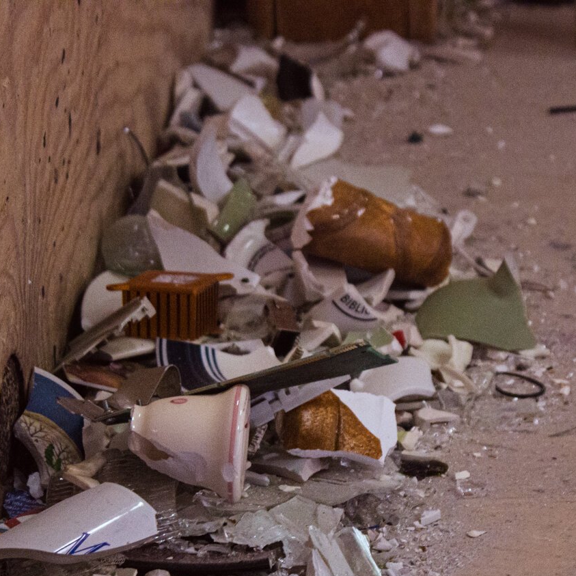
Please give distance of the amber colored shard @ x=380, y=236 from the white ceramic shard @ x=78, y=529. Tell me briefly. Roughly 35.9cm in a straight line.
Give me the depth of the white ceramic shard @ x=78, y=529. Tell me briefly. The white ceramic shard @ x=78, y=529 sits about 84.8cm away.
